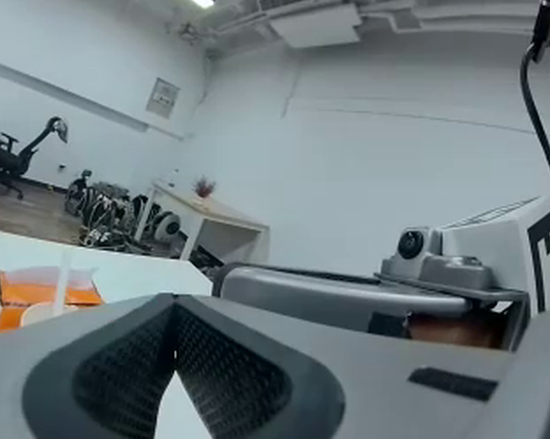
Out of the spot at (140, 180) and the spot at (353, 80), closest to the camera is the spot at (353, 80).
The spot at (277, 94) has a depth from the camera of 3.24 metres.
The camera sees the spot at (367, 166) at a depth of 2.57 metres.
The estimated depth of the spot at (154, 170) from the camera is 3.97 metres.
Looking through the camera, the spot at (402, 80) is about 2.44 metres away.
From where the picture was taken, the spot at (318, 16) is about 2.21 metres away.
